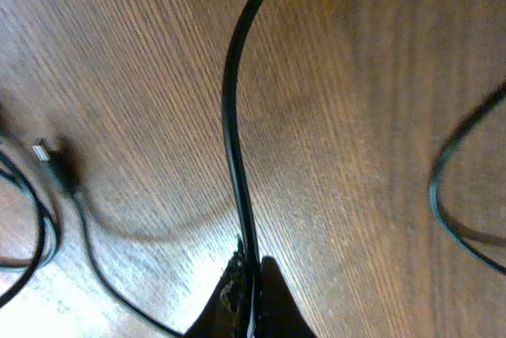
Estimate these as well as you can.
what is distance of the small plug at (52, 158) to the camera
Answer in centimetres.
14.2 cm
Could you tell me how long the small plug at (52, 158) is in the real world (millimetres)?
27 mm
